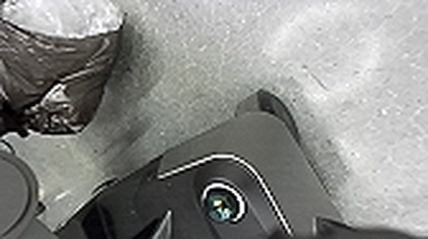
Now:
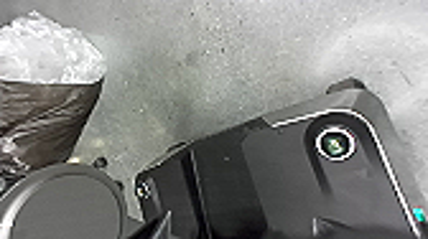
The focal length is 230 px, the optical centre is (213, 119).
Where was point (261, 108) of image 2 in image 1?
[182, 130]
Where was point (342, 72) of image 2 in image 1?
[254, 82]
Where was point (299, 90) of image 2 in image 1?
[216, 106]
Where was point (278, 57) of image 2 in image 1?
[188, 70]
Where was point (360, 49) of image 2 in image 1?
[267, 54]
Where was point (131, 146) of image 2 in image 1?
[64, 186]
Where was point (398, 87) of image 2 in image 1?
[314, 92]
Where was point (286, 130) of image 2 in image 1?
[174, 182]
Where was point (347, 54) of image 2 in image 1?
[256, 61]
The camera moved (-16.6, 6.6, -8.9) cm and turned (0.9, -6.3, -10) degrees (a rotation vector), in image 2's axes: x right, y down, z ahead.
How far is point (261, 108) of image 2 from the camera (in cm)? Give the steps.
In image 1: (182, 130)
Lens distortion: small
With the camera's turn undone = (182, 130) rotated by (-0.9, 6.3, 10) degrees = (206, 130)
Shift in x = 206 - 261 = -55 px
Pixels from centre = 206 - 213 = -7 px
Depth = (focal length × move right - pixels from centre × move ahead) / shift = (230 × (-16.6) - (-7) × (-8.9)) / (-55) = (-3818 - 62.3) / (-55) = -3880.3 / (-55) = 70.6 cm
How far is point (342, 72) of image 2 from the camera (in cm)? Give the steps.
In image 1: (254, 82)
Lens distortion: small
With the camera's turn undone = (254, 82) rotated by (-0.9, 6.3, 10) degrees = (286, 95)
Shift in x = 286 - 342 = -56 px
Pixels from centre = 286 - 213 = 73 px
Depth = (focal length × move right - pixels from centre × move ahead) / shift = (230 × (-16.6) - 73 × (-8.9)) / (-56) = (-3818 - (-649.7)) / (-56) = -3168.3 / (-56) = 56.6 cm
